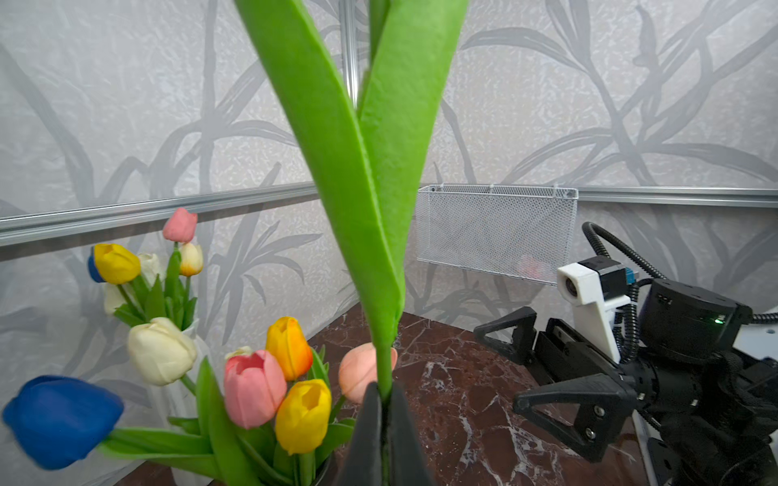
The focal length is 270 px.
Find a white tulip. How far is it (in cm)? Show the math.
Location: (163, 353)
Edges: (147, 323), (177, 378)
Apparent size = sqrt((177 - 147)**2 + (378 - 323)**2) = 63 px
Physical size ~ 4.2 cm
Distance from the camera = focal length * physical size / apparent size = 270 * 4.2 / 63 = 18.0 cm
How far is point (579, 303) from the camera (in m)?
0.254
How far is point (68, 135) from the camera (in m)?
0.381
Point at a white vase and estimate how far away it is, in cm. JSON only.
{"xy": [174, 402], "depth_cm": 37.3}
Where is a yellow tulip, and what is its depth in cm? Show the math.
Location: (306, 406)
Edges: (277, 411), (328, 421)
Apparent size = sqrt((328 - 277)**2 + (421 - 411)**2) = 52 px
Physical size ~ 3.2 cm
Distance from the camera = focal length * physical size / apparent size = 270 * 3.2 / 52 = 16.6 cm
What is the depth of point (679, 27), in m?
0.479
